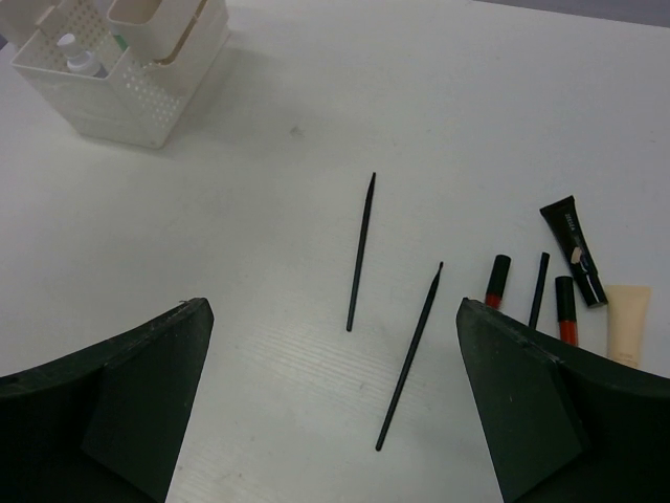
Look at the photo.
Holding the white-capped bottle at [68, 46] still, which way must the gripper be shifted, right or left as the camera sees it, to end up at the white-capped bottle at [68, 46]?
left
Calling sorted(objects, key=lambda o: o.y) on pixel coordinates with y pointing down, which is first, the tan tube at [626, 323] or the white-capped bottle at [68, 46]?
the white-capped bottle
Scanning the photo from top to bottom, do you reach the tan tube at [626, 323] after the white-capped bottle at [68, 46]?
yes
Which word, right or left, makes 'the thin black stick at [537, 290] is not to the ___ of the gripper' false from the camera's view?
right
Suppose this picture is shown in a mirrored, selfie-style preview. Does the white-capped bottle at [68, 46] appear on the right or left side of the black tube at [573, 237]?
right
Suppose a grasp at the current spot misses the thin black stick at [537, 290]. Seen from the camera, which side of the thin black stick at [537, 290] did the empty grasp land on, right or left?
left
